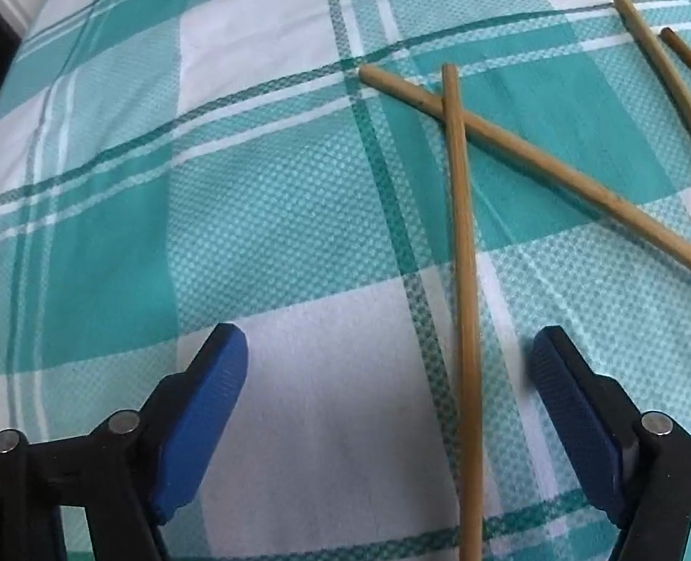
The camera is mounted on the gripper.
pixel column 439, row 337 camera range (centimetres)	13
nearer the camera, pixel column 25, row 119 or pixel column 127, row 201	pixel column 127, row 201
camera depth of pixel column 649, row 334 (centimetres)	11
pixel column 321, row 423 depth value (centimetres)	13
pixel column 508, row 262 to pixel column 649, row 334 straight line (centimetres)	5
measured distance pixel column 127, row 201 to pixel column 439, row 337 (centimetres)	13
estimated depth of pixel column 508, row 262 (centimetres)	13
